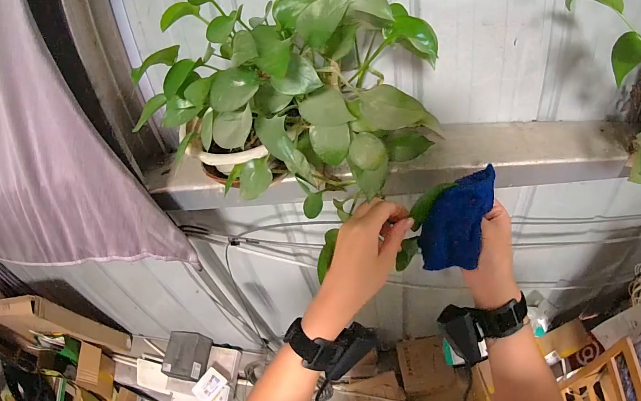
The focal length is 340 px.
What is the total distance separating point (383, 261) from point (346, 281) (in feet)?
0.136

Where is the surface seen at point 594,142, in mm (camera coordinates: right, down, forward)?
(406, -86, 384)

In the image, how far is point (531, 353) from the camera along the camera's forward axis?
0.961 ft

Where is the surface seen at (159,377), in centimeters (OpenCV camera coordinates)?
(-65.9, 69.3, 111.7)

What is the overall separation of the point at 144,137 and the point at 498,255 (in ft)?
1.869

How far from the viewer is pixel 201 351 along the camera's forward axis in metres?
1.112

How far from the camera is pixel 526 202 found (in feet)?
1.893

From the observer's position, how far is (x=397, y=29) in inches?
10.74

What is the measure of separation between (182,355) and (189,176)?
2.959ft

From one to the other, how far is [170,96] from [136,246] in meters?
0.388

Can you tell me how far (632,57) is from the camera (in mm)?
211

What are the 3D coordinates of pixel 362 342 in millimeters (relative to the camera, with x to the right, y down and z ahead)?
(43, 156, 352)

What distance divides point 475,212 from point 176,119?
1.018ft

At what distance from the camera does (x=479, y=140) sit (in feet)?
1.394

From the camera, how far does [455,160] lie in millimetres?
407

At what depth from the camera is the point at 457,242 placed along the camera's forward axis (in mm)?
323

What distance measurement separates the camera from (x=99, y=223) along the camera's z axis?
1.760 ft

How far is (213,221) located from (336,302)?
0.418 m
